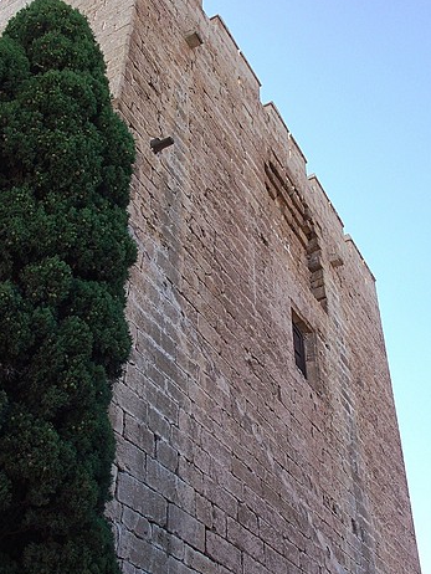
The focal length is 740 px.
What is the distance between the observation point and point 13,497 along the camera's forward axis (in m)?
2.47

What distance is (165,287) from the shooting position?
468 centimetres

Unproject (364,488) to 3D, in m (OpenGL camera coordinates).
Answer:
(1.46, -1.98, -7.20)

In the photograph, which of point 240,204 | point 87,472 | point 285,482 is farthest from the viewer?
point 240,204

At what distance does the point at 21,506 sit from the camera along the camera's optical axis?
2.49 m

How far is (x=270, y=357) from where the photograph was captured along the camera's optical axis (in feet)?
19.6

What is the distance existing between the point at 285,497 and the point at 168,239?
6.71ft

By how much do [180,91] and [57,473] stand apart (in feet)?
13.8

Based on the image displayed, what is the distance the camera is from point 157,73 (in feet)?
18.9

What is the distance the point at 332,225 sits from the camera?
9.41 metres

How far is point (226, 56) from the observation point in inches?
293

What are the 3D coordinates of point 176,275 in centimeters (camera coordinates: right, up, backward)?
(-25, 8, -489)

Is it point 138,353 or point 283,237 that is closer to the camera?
point 138,353

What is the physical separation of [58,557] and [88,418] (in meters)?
0.52

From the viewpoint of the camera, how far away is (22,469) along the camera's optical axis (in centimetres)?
244

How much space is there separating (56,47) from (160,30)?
2.47 m

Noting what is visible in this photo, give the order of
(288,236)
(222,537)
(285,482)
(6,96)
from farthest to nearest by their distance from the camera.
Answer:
(288,236), (285,482), (222,537), (6,96)

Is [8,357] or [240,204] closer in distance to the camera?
[8,357]

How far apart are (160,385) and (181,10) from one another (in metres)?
3.89

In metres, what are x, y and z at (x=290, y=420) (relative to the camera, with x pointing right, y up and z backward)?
(0.60, -1.07, -5.91)

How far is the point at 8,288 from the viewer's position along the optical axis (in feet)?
8.93

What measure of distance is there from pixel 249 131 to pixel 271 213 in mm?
853

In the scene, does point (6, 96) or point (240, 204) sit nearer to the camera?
point (6, 96)
